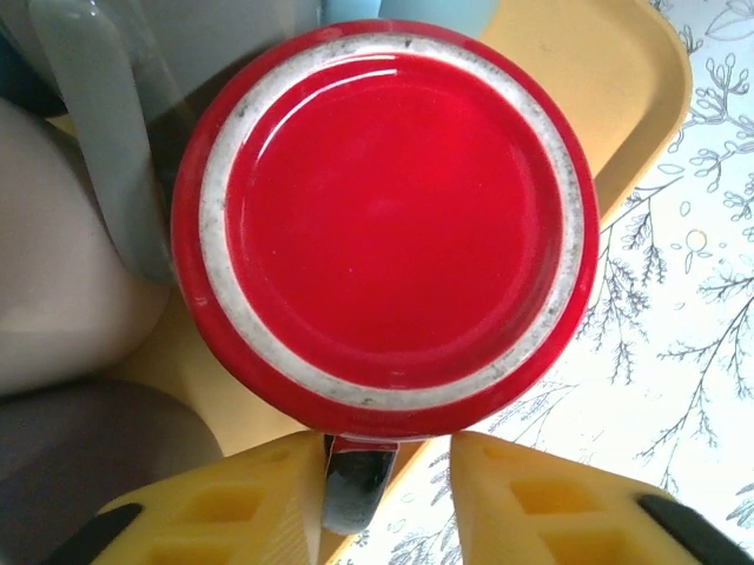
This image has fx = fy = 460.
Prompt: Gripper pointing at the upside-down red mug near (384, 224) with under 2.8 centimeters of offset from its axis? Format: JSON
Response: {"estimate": false}

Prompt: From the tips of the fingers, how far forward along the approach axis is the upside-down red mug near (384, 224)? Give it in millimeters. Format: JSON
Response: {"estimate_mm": 12}

